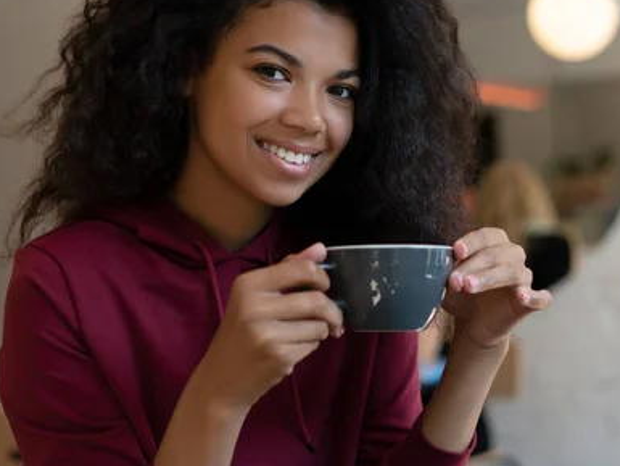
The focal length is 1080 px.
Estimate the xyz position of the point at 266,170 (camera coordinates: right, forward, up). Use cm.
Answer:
(-3, 76, 4)

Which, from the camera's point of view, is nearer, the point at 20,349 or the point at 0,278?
the point at 20,349

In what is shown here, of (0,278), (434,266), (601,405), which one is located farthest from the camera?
(0,278)

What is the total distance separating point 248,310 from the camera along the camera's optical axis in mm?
630

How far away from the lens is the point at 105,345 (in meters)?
0.74

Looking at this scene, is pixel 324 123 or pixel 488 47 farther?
pixel 488 47

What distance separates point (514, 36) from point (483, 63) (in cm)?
9

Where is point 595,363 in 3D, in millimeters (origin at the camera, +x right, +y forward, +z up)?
(595, 2248, -272)

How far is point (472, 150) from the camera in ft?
3.02

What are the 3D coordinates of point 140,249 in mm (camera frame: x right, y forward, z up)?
(-124, 791, -12)

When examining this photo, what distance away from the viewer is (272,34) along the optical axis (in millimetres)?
757

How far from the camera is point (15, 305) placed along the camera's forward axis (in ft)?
2.44

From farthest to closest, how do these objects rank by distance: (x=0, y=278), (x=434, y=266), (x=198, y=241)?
1. (x=0, y=278)
2. (x=198, y=241)
3. (x=434, y=266)

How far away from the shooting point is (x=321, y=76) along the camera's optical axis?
30.1 inches

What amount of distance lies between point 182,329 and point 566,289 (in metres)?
1.61

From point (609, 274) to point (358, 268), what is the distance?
1.68 m

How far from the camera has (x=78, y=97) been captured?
2.68 feet

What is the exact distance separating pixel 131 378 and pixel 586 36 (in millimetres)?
1741

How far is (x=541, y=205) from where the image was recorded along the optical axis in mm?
2302

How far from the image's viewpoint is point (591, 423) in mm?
2257

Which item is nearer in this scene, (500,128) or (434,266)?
(434,266)

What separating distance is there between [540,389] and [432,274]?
5.60 ft

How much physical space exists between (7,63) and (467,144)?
207 cm
